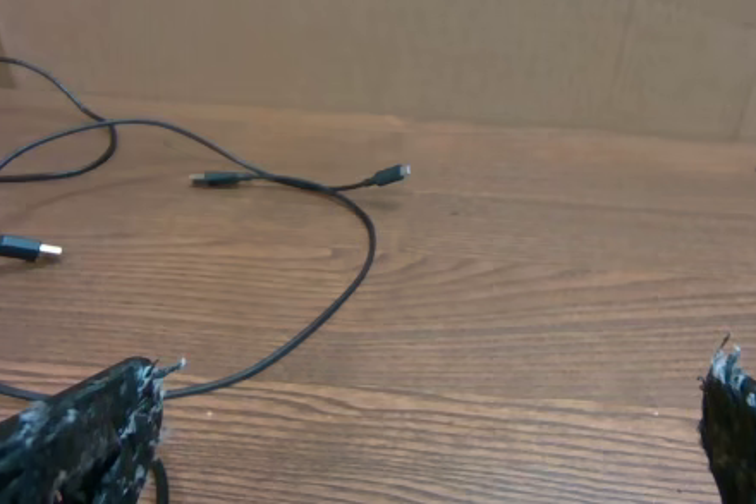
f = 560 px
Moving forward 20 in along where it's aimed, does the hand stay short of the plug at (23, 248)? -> No
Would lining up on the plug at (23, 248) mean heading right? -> No
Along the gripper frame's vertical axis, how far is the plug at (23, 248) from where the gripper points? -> 4.5 in down
